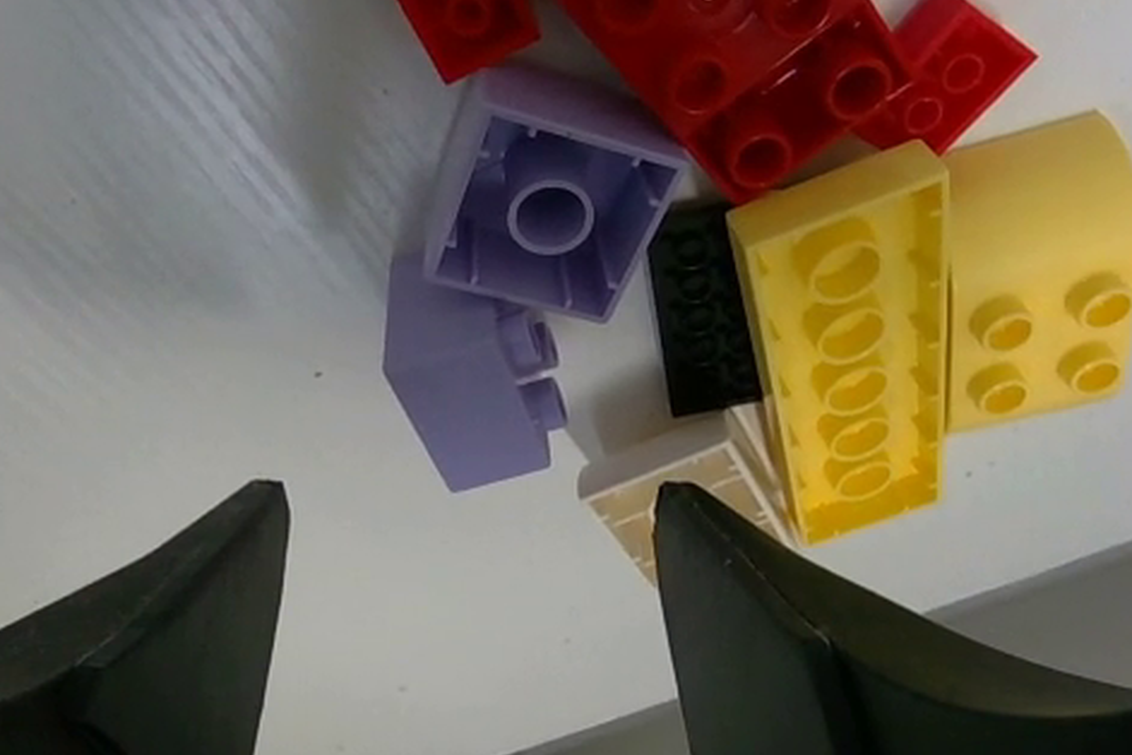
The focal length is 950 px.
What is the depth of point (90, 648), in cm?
8.3
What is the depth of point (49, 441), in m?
0.202
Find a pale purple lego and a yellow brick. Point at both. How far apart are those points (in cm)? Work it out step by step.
Pale purple lego: pixel (558, 174), depth ≈ 13.9 cm
Yellow brick: pixel (842, 253), depth ≈ 15.2 cm
Difference across the image ≈ 4.8 cm
Depth difference = 15.2 - 13.9 = 1.3 cm
Total distance = √(difference across the image² + depth difference²) = √(4.8² + 1.3²) = 5.0 cm
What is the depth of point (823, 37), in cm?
13.1
